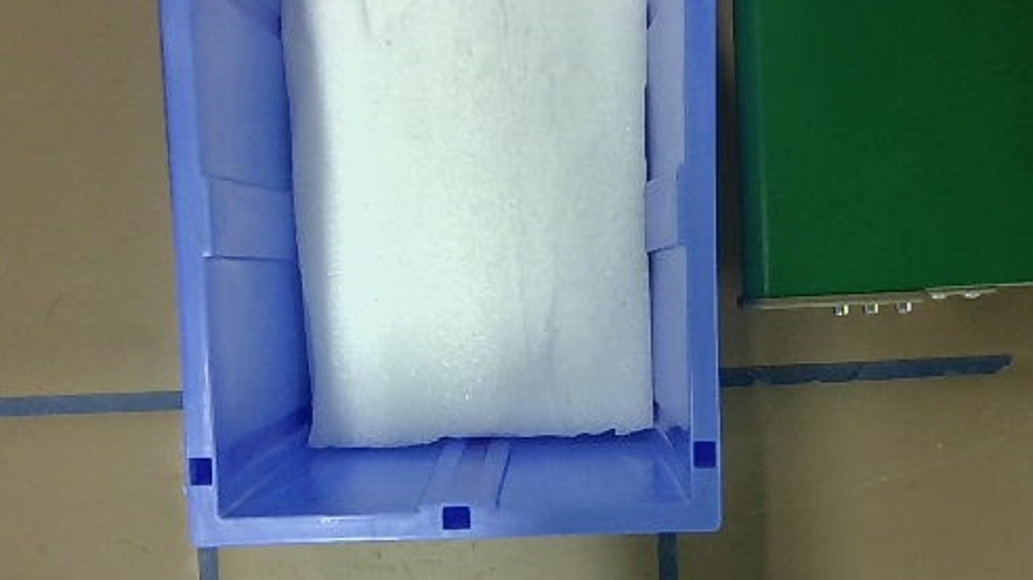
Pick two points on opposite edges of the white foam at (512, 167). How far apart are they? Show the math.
Real size ≈ 16.6 cm
Opposite edges: (294, 174), (642, 163)
Apparent size = √((642 - 294)² + (174 - 163)²) = 348 px
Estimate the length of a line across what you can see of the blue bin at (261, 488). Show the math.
Real size ≈ 20.1 cm
Opposite edges: (173, 187), (712, 176)
Apparent size = √((712 - 173)² + (187 - 176)²) = 539 px
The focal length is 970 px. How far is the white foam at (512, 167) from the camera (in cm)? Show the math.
Distance = focal length · real size / apparent size = 970 · 16.6 / 348 = 46.3 cm
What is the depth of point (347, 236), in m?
0.465
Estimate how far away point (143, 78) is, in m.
0.490
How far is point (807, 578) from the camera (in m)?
0.520
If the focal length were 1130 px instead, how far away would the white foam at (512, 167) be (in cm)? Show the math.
Distance = focal length · real size / apparent size = 1130 · 16.6 / 348 = 53.9 cm
